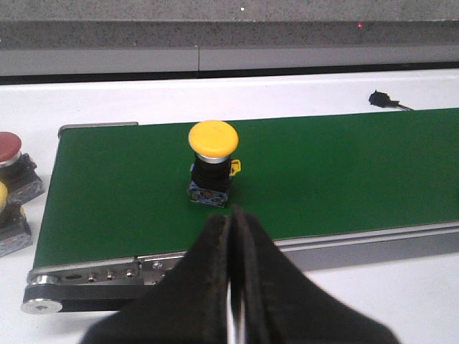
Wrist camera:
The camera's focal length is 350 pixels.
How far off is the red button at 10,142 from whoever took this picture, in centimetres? 33.7 centimetres, roughly.
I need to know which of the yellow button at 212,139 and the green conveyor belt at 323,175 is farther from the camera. The green conveyor belt sits farther back.
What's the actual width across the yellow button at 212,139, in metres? The yellow button at 212,139: about 0.036 metres.
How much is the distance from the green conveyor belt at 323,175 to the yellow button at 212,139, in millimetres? ~139 millimetres
